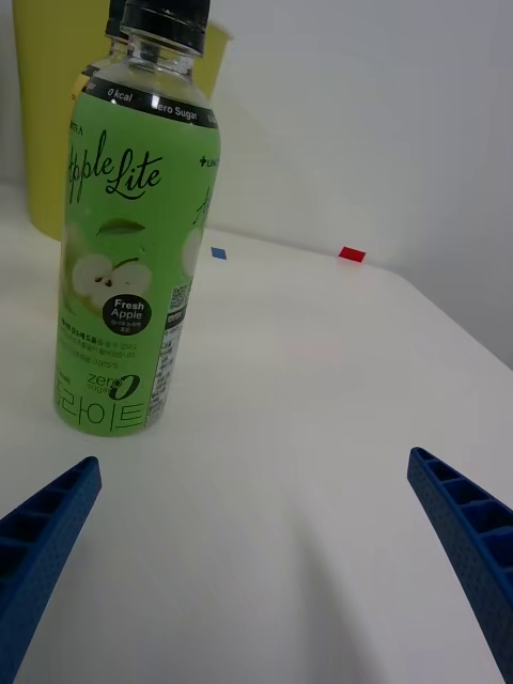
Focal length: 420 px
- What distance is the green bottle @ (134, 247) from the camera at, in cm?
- Approx. 17.5 centimetres
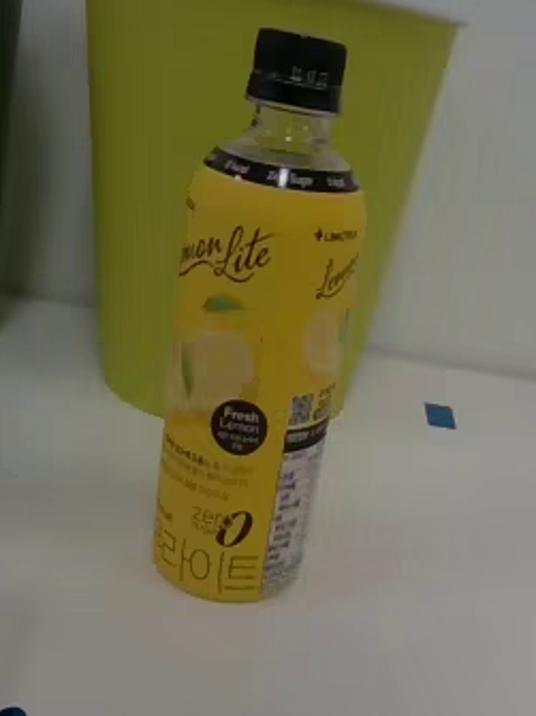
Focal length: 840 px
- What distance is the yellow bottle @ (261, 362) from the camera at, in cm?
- Approx. 29.0 centimetres
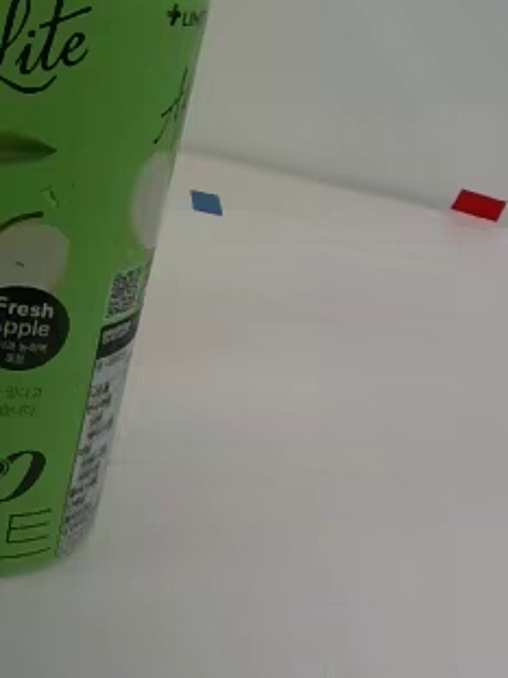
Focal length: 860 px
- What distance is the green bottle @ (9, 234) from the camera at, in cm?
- Approx. 18.2 centimetres
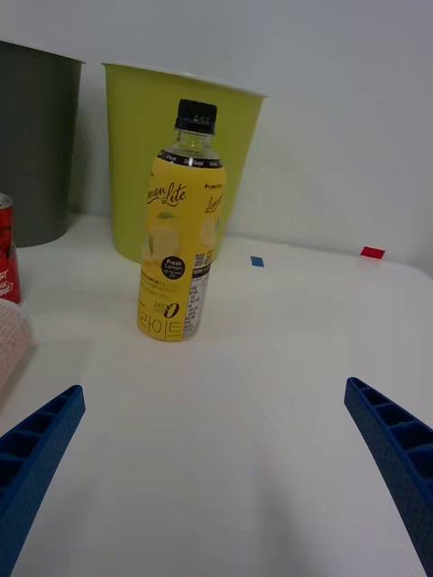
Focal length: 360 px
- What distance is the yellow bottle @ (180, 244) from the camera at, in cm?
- Approx. 28.7 centimetres
